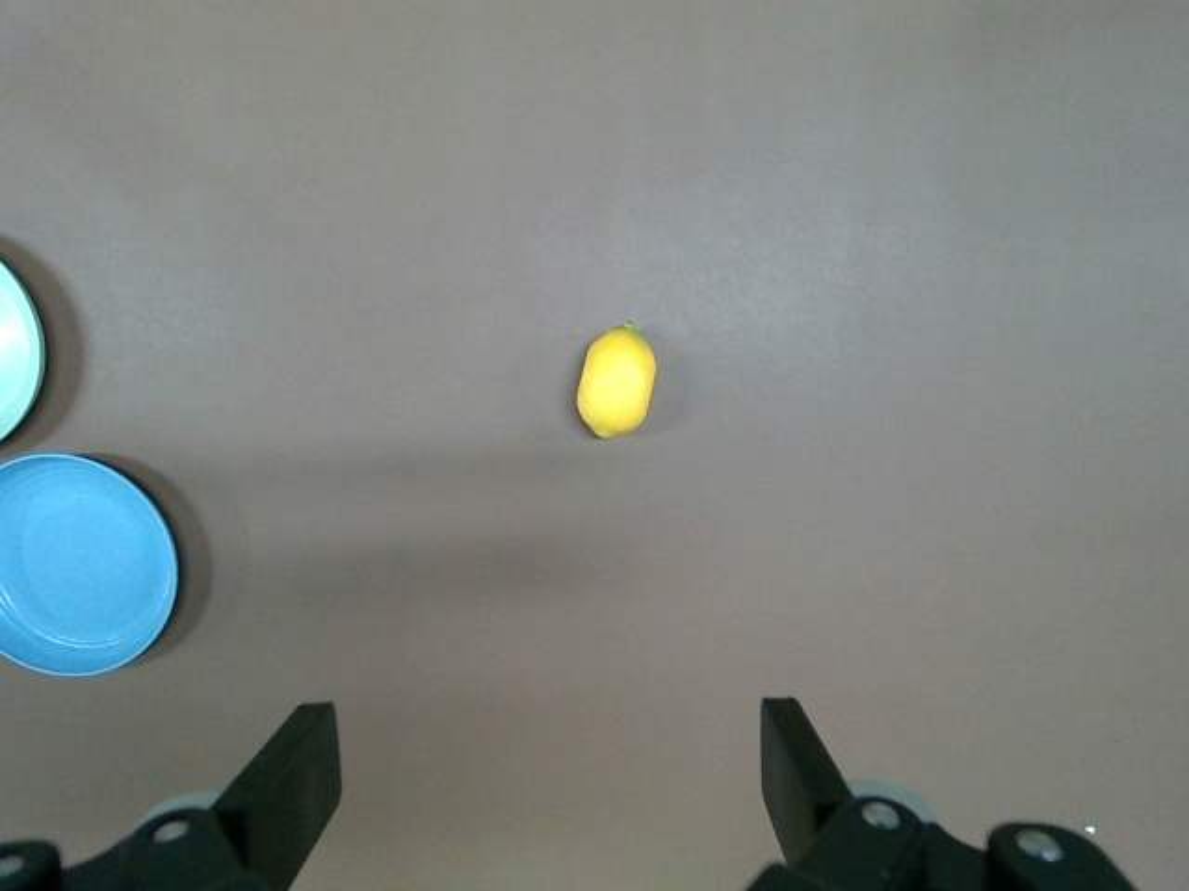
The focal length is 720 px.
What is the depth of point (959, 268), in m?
0.588
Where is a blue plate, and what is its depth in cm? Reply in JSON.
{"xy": [88, 555], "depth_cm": 63.6}
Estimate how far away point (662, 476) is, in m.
0.620
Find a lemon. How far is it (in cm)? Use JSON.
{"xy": [621, 362], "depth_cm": 55.4}
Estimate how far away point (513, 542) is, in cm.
63.1
